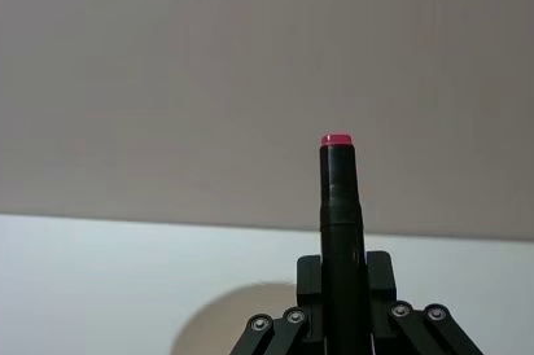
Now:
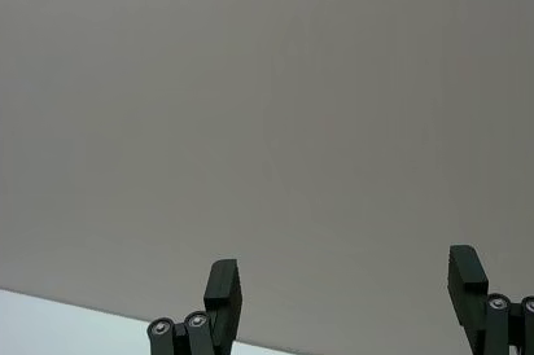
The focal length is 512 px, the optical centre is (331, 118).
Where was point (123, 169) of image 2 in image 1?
[36, 86]
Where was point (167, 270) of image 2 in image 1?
[95, 167]
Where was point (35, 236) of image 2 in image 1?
out of view
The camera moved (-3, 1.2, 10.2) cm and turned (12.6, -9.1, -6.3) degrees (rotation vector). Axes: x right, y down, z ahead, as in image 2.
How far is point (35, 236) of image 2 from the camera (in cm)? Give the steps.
Same point in image 1: out of view, so can't triangulate
Estimated depth ≈ 60.8 cm
